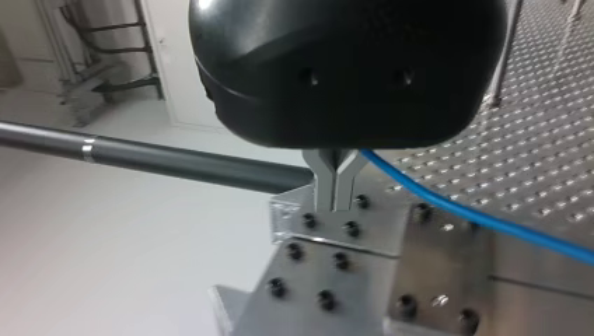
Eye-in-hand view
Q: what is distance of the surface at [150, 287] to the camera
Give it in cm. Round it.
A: 119 cm.
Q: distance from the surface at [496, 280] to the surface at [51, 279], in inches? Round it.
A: 52 in.
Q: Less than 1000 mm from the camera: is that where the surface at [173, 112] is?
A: No.
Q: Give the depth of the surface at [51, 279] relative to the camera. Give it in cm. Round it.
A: 123 cm.
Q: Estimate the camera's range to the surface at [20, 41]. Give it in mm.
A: 2153 mm.
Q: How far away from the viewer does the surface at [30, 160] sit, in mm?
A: 1743 mm.
